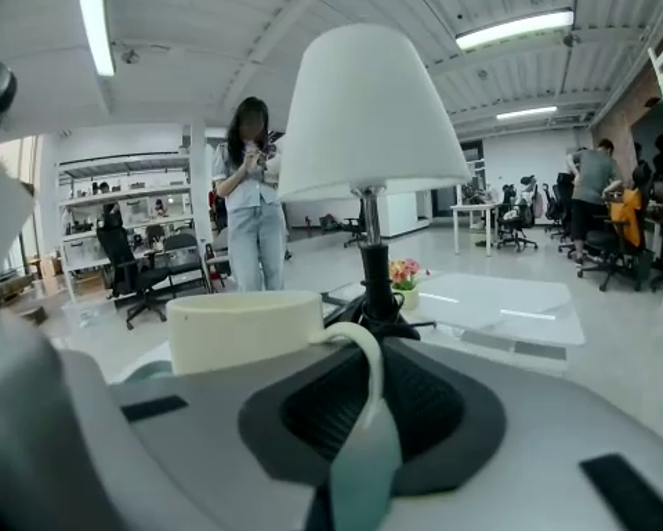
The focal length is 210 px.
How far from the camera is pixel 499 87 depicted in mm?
2196

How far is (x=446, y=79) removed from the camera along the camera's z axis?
2.310 m

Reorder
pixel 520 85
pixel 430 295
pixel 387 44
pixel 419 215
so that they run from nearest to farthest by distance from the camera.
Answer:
pixel 387 44, pixel 430 295, pixel 520 85, pixel 419 215

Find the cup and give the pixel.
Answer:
(247, 329)

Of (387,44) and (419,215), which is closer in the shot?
(387,44)

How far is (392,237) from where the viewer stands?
531.7 centimetres

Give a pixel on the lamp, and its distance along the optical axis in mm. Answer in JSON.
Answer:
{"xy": [368, 112], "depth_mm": 131}

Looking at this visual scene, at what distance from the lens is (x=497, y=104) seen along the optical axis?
9.015ft

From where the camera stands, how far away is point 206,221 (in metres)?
3.319

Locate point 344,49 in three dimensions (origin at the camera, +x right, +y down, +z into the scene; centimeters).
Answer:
(0.2, -17.4, 11.8)

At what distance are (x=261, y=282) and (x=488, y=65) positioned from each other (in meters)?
4.148

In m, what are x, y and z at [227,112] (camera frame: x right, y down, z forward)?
(-2.047, -2.698, 3.141)

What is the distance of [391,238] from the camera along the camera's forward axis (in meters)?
5.311

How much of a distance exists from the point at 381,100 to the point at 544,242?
14.977ft

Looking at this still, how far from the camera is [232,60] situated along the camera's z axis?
6.098 ft

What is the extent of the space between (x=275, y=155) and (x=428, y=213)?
6053mm

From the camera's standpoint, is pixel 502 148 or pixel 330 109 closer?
pixel 330 109

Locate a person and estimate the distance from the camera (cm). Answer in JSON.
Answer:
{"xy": [253, 209], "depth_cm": 123.2}

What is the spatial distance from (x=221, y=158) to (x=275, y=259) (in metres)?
0.729

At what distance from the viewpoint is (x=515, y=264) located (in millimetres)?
2096
